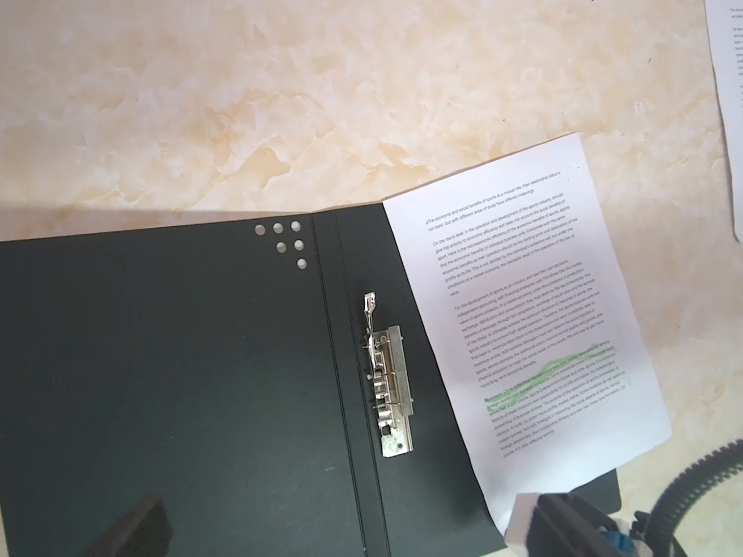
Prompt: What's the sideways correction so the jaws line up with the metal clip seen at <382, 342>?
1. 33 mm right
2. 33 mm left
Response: 1.

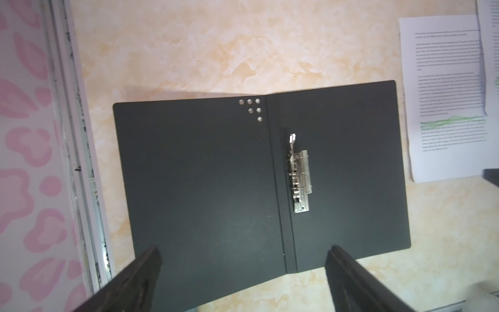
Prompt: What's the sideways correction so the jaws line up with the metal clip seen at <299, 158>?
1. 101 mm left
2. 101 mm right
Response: 2.

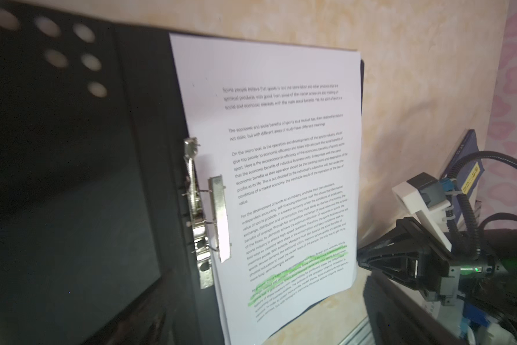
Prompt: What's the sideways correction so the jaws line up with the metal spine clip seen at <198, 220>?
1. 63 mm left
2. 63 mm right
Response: 1.

